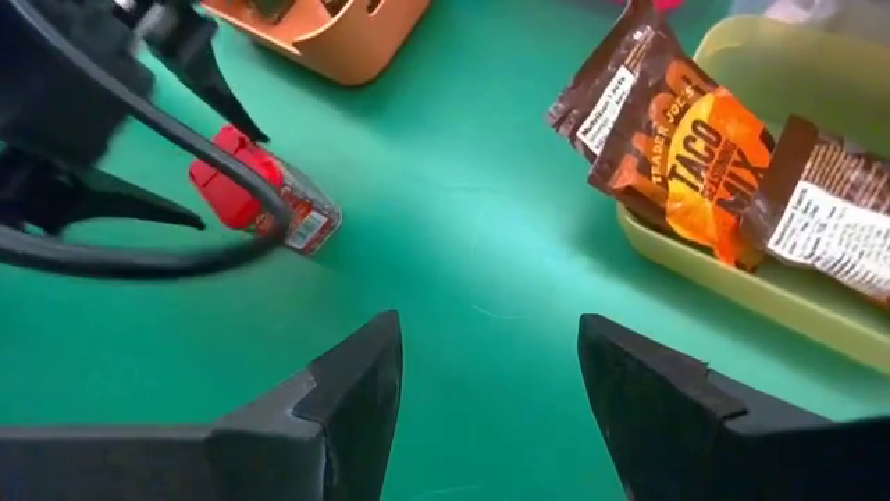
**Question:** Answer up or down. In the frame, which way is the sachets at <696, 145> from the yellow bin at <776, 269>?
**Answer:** up

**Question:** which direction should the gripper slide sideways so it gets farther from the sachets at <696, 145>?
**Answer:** left

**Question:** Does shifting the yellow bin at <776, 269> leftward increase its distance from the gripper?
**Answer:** No.

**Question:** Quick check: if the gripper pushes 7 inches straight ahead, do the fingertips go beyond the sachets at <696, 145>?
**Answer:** Yes.

